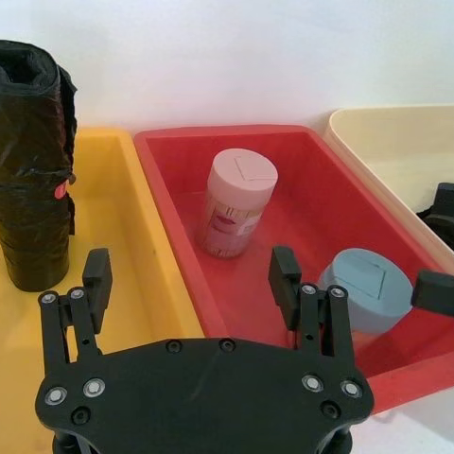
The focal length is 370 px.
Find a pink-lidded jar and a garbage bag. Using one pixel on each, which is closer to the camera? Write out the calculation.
Pink-lidded jar: pixel (242, 179), depth ≈ 28.3 cm
Garbage bag: pixel (22, 92), depth ≈ 16.7 cm
Comparison: 16.7 < 28.3
Closer to the camera: garbage bag
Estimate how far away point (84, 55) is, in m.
0.265
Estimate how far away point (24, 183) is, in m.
0.203
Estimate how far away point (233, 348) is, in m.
0.122
